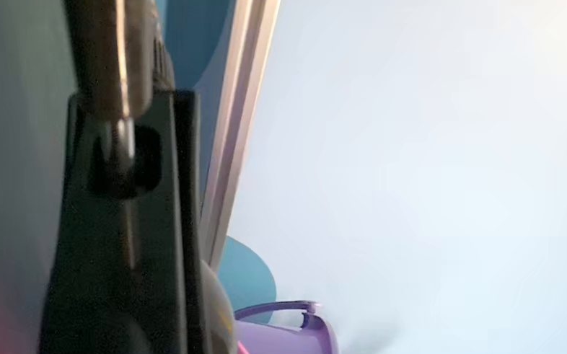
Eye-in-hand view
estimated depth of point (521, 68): 0.43 m
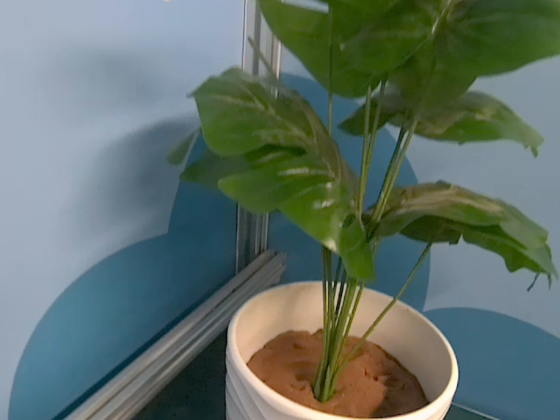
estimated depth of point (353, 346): 0.48 m
